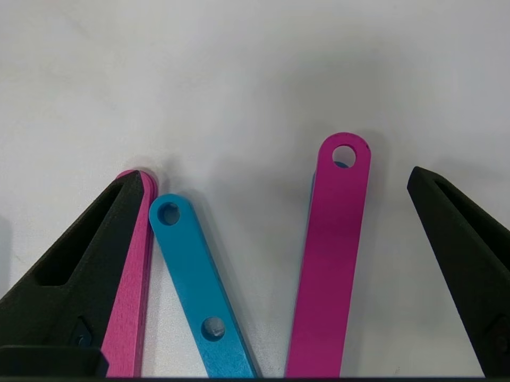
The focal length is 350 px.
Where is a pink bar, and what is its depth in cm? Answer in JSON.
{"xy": [340, 183], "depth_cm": 13.2}
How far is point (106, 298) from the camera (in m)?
0.095
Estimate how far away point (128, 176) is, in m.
0.118
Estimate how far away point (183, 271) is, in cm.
14.2
